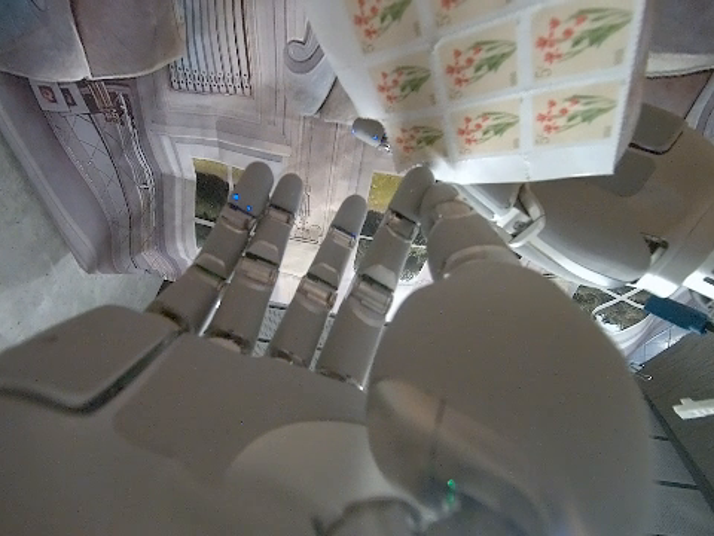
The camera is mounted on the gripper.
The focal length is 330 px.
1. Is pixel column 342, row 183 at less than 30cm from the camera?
no
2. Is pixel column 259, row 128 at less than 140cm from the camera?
yes
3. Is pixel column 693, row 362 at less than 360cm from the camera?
yes
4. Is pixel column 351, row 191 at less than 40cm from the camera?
no
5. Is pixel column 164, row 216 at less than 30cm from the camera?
no
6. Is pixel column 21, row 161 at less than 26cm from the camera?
no
